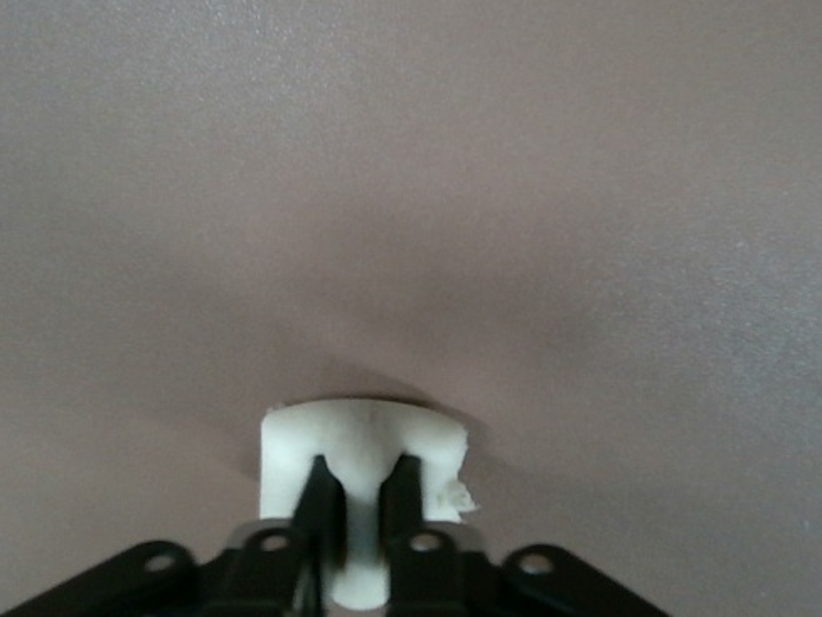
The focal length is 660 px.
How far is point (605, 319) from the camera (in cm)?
16.9
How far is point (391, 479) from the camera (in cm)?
14.9
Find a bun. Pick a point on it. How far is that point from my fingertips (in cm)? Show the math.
Where the fingertips would meet: pixel (365, 520), depth ≈ 16.4 cm
Bun: pixel (359, 477), depth ≈ 15.2 cm
Forward = object depth - fingertip depth = 15.2 - 16.4 = -1.2 cm
Right of the fingertips ≈ 0.0 cm
Down from the fingertips ≈ -1.5 cm
Straight-line distance = √(forward² + right² + down²) = √((-1.2)² + 0.0² + (-1.5)²) = 1.9 cm
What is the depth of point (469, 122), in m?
0.161
